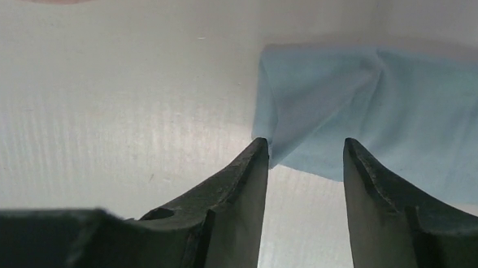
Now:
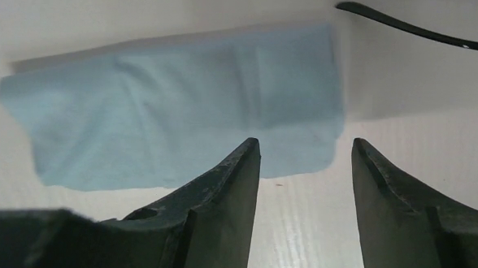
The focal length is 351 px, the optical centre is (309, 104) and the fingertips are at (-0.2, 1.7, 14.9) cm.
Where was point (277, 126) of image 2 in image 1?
out of view
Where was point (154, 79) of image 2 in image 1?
[393, 81]
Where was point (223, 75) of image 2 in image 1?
[453, 94]
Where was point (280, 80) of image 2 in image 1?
out of view
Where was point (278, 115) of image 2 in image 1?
out of view
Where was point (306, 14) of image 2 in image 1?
out of view
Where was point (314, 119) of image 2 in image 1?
out of view
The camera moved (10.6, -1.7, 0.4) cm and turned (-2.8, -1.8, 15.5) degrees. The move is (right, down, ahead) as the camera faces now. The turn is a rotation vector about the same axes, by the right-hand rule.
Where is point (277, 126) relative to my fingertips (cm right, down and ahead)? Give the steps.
Same point in image 1: out of view, so can't triangulate
Depth by eye ≈ 16.4 cm
Right of the camera = (x − centre x) × depth / focal length = (277 − 309) × 16.4 / 351 = -1.5 cm
Down from the camera = (y − centre y) × depth / focal length = (126 − 104) × 16.4 / 351 = 1.0 cm
Offset = (right, down, depth) − fingertips = (-1.5, 1.0, 16.4) − (-0.2, 1.7, 14.9) = (-1.3, -0.7, 1.5) cm
Between the fingers? maybe
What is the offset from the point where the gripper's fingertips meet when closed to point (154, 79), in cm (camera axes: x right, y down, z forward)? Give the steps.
Same point in image 1: (393, 81)
Lens distortion: small
Corrected for the turn = (393, 81) rotated by (2.8, 1.8, -15.5) degrees = (393, 40)
Parallax in x = 393 − 154 = 239 px
Pixels from centre = 393 − 309 = 84 px
Depth = (focal length × move right − pixels from centre × move ahead) / parallax = (351 × 10.6 − 84 × 0.4) / 239 = (3720.6 − 33.6) / 239 = 3687 / 239 = 15.4 cm
Right of the camera = (x − centre x) × depth / focal length = (154 − 309) × 15.4 / 351 = -6.8 cm
Down from the camera = (y − centre y) × depth / focal length = (79 − 104) × 15.4 / 351 = -1.1 cm
Offset = (right, down, depth) − fingertips = (-6.8, -1.1, 15.4) − (-0.2, 1.7, 14.9) = (-6.6, -2.8, 0.5) cm
Between the fingers? no
